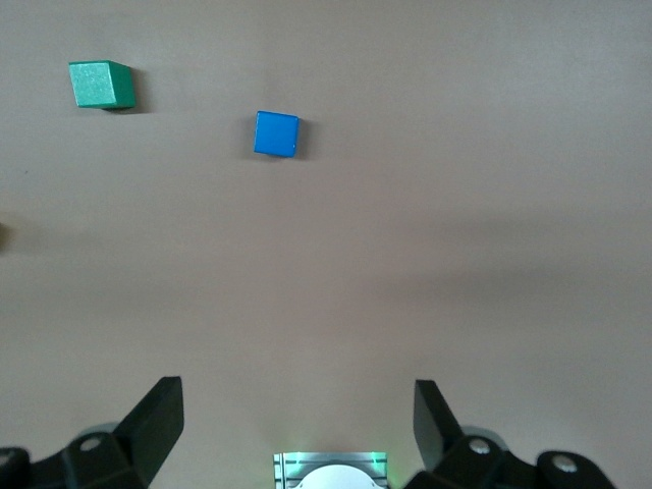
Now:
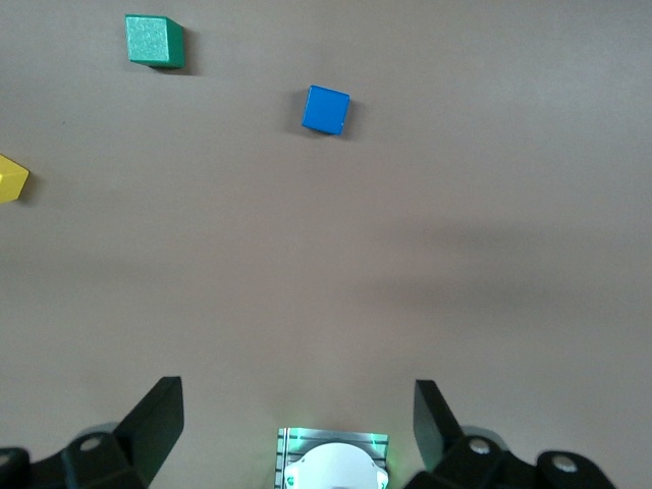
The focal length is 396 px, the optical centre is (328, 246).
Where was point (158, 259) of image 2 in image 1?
[133, 295]
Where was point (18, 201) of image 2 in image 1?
out of view
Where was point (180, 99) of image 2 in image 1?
[136, 137]
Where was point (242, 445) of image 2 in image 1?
[240, 474]
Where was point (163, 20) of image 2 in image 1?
[106, 64]
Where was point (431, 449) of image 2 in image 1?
on the gripper
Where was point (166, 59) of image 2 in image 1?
[113, 101]
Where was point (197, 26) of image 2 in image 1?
[143, 65]
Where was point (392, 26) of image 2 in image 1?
[336, 43]
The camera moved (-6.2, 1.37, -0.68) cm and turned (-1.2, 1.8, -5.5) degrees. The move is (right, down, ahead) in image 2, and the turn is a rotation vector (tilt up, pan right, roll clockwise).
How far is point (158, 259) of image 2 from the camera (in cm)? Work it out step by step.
Match in image 1: (133, 295)
Lens distortion: small
Without the rotation = (133, 295) rotated by (1.2, -1.8, 5.5) degrees = (114, 268)
Parallax in x = 114 − 158 = -44 px
Pixels from centre = 114 − 328 = -214 px
Depth = (focal length × move right − pixels from centre × move ahead) / parallax = (396 × (-6.2) − (-214) × (-0.68)) / (-44) = (-2455.2 − 145.52) / (-44) = -2600.72 / (-44) = 59.1 cm
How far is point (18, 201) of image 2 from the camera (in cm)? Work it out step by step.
Match in image 1: out of view, so can't triangulate
Depth by eye ≈ 56.6 cm
